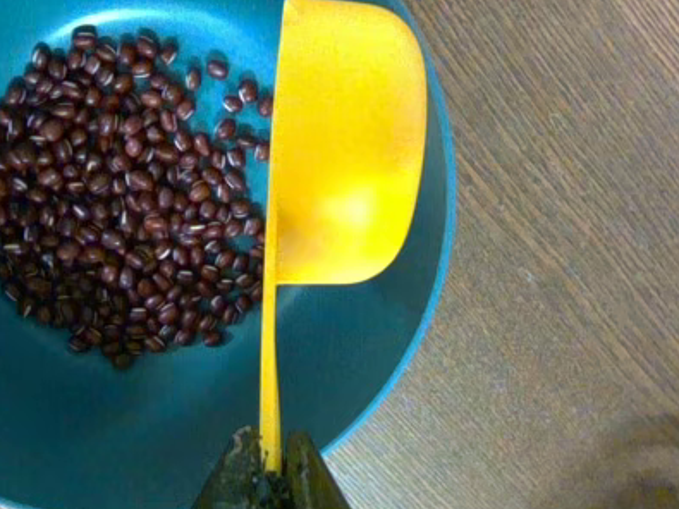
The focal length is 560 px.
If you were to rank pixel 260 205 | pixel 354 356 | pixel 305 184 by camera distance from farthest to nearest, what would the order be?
pixel 260 205 → pixel 354 356 → pixel 305 184

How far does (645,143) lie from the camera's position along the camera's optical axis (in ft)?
0.87

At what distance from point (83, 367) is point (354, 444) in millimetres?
132

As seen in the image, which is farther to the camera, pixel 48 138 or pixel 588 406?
pixel 588 406

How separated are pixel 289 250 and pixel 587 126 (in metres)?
0.20

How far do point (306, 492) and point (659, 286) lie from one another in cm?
26.0

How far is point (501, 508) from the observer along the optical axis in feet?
0.93

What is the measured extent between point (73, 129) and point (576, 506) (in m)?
0.29

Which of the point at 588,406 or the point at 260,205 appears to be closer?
the point at 260,205

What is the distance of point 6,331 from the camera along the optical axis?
18.0cm

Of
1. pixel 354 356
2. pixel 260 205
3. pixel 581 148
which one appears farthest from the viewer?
pixel 581 148

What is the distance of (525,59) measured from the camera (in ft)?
0.82

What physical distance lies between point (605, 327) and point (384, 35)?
21.8 cm

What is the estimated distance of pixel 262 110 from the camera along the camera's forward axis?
19.2 centimetres

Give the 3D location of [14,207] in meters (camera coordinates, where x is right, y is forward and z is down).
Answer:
(-0.110, 0.178, -0.016)

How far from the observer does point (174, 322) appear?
0.20 m

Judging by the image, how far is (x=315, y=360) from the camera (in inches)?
6.96

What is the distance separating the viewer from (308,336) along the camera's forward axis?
187mm

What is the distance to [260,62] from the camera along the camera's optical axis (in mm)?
188

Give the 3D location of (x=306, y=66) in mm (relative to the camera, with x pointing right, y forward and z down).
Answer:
(-6, 103, -35)

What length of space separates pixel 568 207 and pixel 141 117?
0.19m

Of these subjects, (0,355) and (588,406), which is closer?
(0,355)

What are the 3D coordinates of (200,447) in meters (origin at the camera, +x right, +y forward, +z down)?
(-0.043, 0.168, 0.059)
